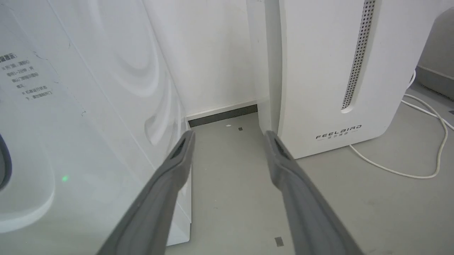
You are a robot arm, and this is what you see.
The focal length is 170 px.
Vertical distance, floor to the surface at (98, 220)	214 mm
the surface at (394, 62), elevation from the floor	295 mm
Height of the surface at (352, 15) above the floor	419 mm
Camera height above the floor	499 mm
